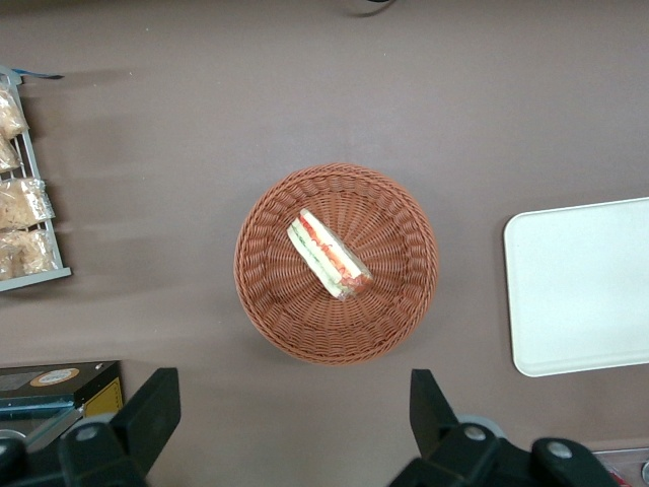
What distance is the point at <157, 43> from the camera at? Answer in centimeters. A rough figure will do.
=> 59cm
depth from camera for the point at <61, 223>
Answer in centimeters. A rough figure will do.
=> 62cm
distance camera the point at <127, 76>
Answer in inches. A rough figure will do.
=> 23in
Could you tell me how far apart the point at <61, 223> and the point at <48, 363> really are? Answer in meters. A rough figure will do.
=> 0.23m
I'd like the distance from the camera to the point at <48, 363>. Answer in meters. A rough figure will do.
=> 0.64m
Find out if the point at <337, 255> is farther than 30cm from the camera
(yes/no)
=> Yes
